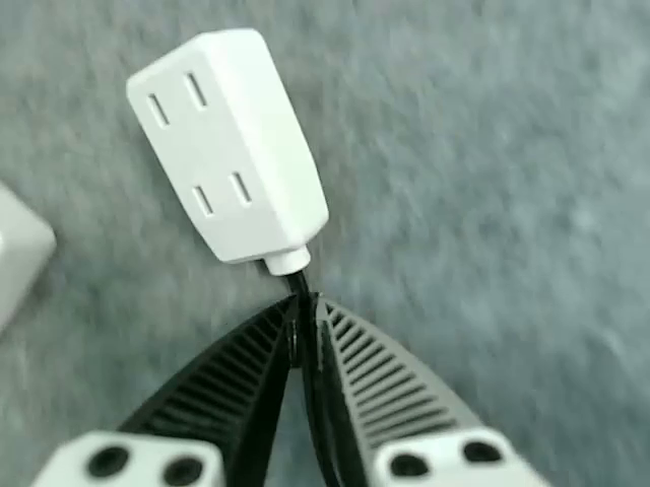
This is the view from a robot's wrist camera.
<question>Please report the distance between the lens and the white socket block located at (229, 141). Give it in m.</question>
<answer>0.114m</answer>
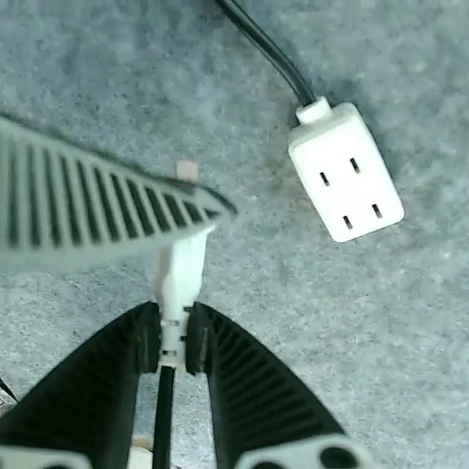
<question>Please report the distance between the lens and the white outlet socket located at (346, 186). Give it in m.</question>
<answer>0.169m</answer>
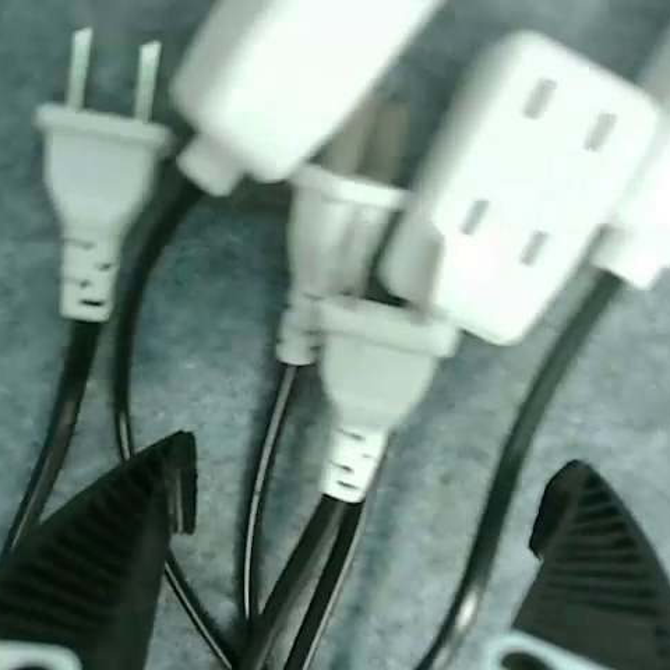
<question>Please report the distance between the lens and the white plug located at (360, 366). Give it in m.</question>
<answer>0.114m</answer>
